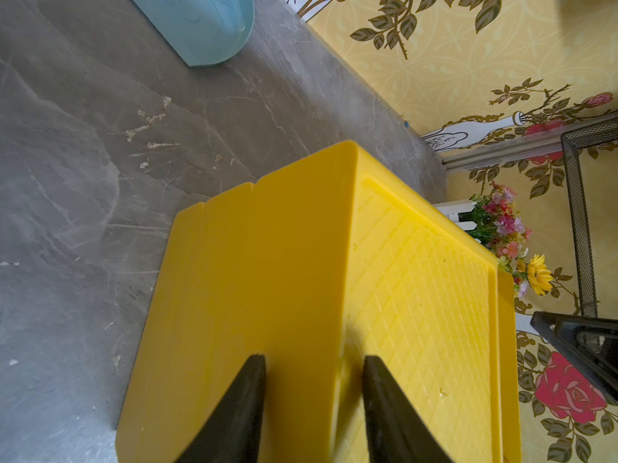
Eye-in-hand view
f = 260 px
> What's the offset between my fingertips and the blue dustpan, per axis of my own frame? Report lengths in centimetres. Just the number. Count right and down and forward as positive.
(-11.4, -14.1, +28.3)
